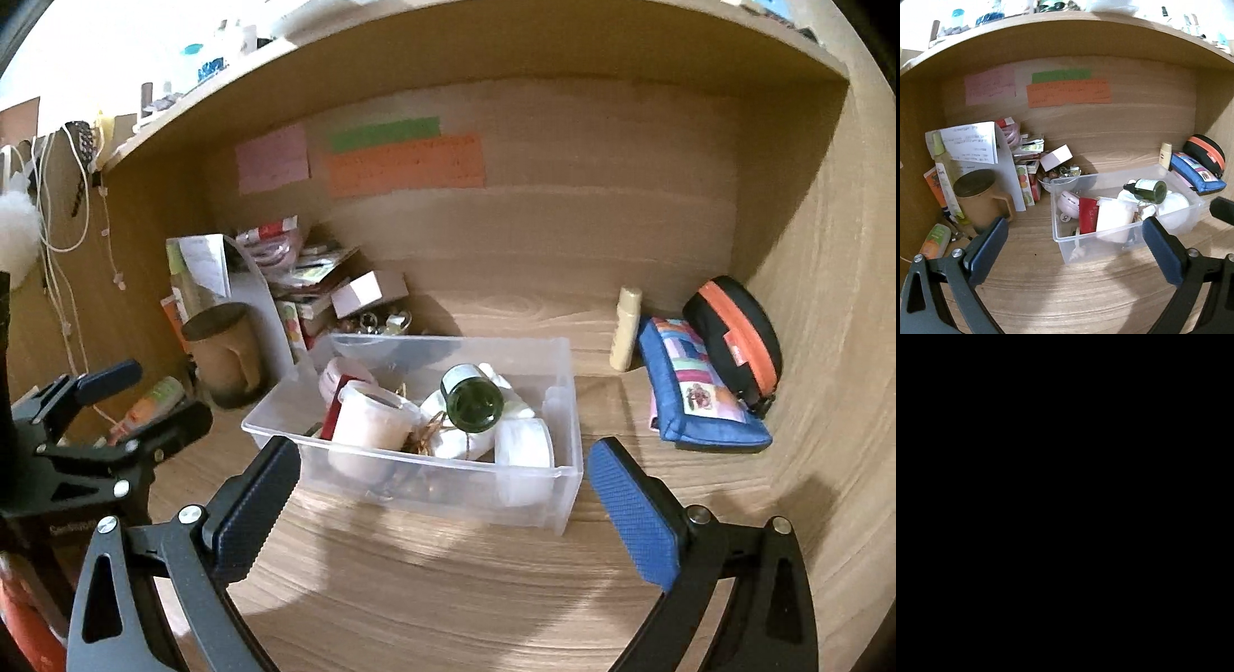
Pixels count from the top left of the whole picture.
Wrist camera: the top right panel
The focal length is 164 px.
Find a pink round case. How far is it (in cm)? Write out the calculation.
Pixel: (1067, 200)
Edges: (1058, 198), (1079, 209)
Apparent span = √((1079 - 1058)² + (209 - 198)²) = 24 px
Real span ≈ 4.4 cm
Depth = focal length · real span / apparent span = 164 · 4.4 / 24 = 30.1 cm
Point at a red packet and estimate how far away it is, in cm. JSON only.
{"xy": [1087, 215], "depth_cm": 27.6}
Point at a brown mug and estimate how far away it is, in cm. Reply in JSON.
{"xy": [980, 197], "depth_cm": 24.2}
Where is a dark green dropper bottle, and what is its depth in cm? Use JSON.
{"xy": [1149, 189], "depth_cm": 25.8}
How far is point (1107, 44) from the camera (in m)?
0.248
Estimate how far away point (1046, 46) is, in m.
0.246
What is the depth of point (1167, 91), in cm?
38.5
